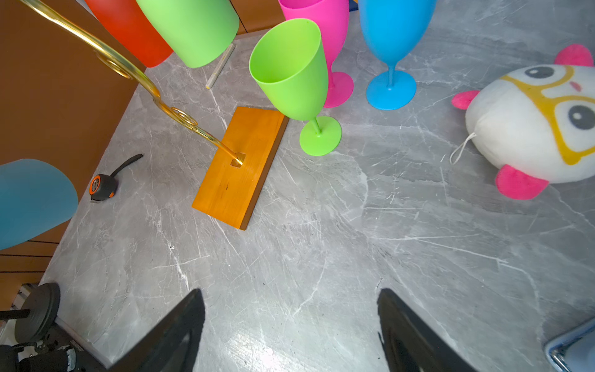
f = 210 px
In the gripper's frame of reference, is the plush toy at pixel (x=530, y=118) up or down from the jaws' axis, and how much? 4.7 cm up
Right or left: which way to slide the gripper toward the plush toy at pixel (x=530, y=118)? right
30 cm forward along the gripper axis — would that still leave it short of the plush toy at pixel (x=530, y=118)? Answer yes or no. no
